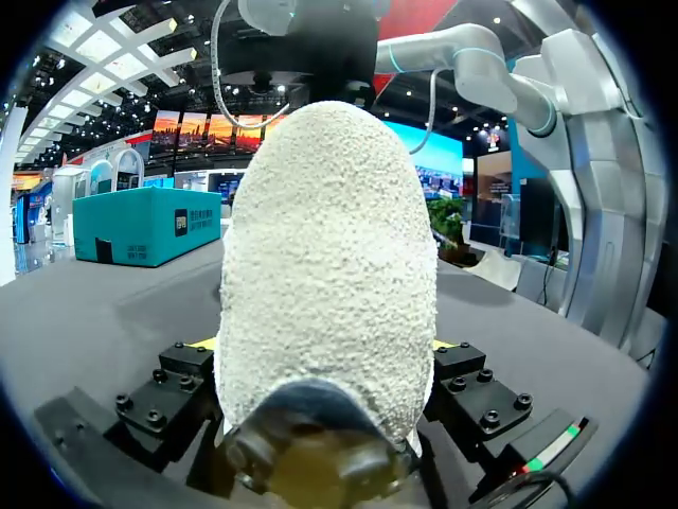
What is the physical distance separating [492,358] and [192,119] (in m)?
6.853

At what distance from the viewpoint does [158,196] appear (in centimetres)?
29.3

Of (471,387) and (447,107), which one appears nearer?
(471,387)

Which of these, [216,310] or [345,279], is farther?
[216,310]

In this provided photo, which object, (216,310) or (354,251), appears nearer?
(354,251)

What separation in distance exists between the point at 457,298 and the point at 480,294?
0.191 feet

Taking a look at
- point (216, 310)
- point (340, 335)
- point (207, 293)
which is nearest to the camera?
point (340, 335)

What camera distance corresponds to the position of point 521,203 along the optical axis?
2.958 ft

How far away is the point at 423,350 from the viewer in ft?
0.161

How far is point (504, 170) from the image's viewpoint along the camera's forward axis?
3258 mm

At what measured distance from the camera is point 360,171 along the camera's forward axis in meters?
0.054

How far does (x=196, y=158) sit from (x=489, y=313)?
6.376 m

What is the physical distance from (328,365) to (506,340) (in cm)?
21.3

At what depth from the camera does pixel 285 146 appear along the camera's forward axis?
0.055 meters

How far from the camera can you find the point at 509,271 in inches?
60.64

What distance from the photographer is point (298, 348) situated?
1.74 inches

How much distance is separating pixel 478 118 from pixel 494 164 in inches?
79.14

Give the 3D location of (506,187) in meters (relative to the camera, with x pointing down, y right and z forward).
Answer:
(-1.304, 3.428, 3.246)

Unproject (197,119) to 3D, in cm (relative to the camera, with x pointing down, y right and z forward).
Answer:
(-362.2, -360.4, 443.5)

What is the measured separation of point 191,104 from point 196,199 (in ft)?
21.289

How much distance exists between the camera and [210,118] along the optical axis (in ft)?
14.939

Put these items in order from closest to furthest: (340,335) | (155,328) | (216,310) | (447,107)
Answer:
1. (340,335)
2. (155,328)
3. (216,310)
4. (447,107)

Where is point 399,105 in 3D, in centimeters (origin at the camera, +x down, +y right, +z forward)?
(-407.0, 187.7, 497.3)
